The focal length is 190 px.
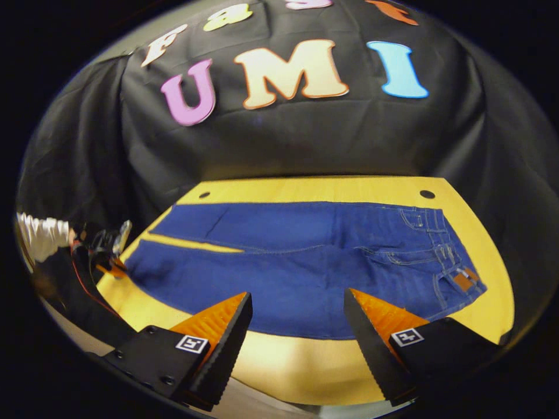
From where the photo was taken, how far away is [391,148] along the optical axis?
0.493 m

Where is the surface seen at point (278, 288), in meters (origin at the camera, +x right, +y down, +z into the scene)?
(-0.004, 0.158, 0.304)

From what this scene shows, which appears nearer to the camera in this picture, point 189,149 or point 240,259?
point 240,259

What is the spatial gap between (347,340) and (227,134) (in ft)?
2.321

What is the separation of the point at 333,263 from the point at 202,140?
25.36 inches

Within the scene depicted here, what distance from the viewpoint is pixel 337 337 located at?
204mm

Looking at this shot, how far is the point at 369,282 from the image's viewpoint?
0.271 metres

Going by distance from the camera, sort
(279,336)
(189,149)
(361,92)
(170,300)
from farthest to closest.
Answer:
(189,149) → (361,92) → (170,300) → (279,336)

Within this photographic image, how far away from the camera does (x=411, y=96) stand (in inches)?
14.13

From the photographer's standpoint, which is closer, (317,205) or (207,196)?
(317,205)

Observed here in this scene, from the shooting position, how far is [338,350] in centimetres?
18.6

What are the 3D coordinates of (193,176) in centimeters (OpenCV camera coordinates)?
(-37.6, -16.6, 74.3)

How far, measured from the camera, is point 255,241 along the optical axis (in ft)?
1.409

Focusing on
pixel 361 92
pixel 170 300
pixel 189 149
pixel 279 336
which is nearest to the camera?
pixel 279 336

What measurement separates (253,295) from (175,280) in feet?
0.658

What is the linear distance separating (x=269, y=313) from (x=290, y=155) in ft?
1.739

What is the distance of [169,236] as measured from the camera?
0.511 m

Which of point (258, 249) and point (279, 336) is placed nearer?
point (279, 336)

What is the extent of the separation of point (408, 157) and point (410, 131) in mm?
104

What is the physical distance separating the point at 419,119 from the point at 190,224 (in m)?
0.825

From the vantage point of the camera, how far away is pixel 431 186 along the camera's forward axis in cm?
48.8

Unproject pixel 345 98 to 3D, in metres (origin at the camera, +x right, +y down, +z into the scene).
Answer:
(0.183, -0.373, 0.433)

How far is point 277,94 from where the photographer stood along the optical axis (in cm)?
47.0
